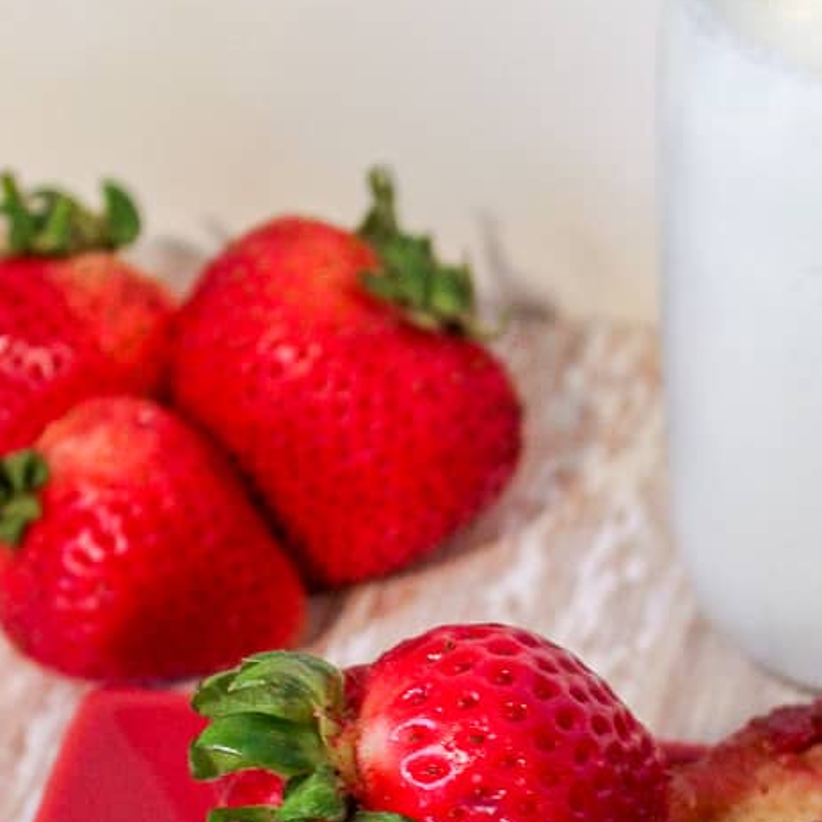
Measured from the camera, is the point at (411, 468) farther than the green strawberry calyx @ (314, 789)?

Yes.

What distance is the cluster of strawberries @ (205, 424) from the camera at?

44.0 cm.

i need the depth for the fresh red strawberry @ (427, 787)

33.9 cm.

Depth estimate for the point at (344, 360), please.

43.1 cm.

Report the point-to-point distance between the point at (614, 529) and the cluster of strawberries @ (205, 424).

5.3 cm.

What's the camera depth reading for the point at (614, 529)?

46.0 cm.

How far is it from the fresh red strawberry @ (427, 787) over to the green strawberry calyx @ (314, 789)?

1.0 cm.

